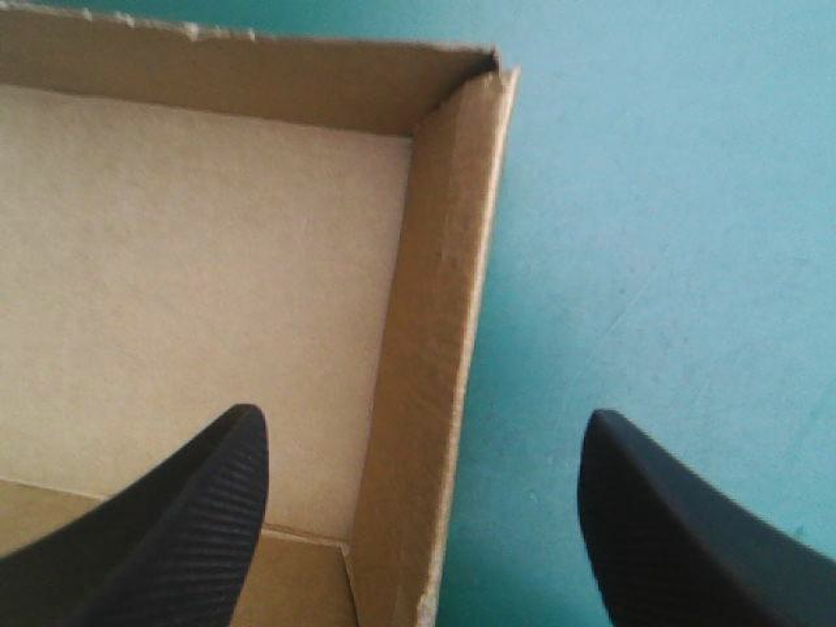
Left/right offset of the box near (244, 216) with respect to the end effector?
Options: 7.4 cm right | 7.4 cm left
7.4 cm left
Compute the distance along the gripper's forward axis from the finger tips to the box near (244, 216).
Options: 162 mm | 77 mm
162 mm
